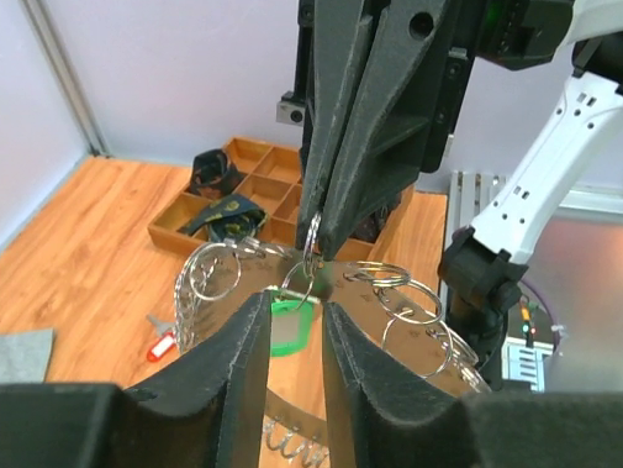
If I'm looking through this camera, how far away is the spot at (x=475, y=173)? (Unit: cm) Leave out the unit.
85.2
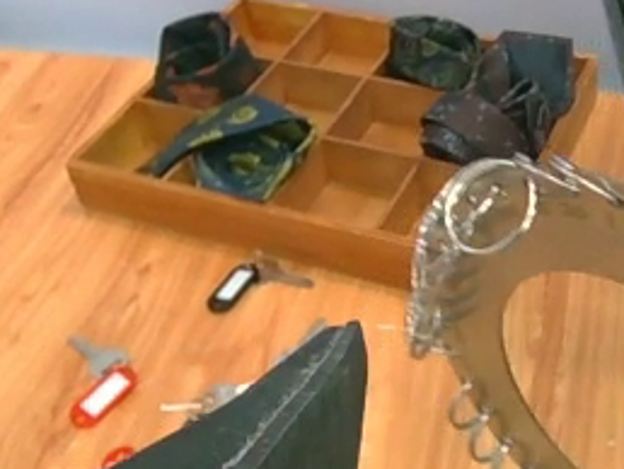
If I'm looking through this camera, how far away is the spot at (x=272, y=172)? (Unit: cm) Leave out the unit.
71.4
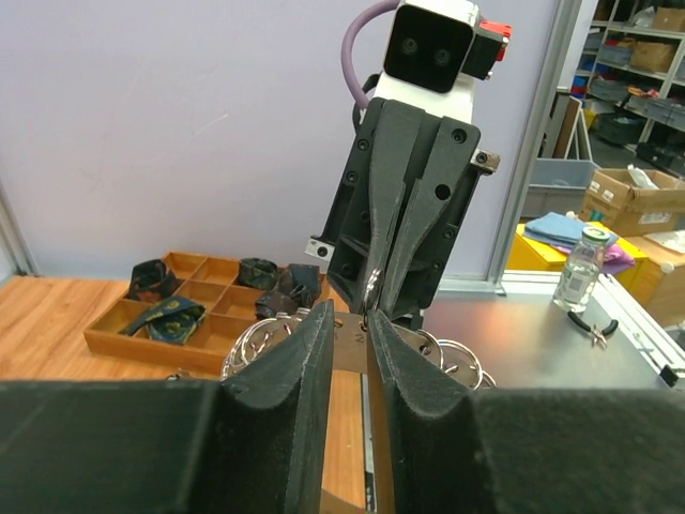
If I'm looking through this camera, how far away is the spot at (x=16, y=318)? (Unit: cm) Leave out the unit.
74.3
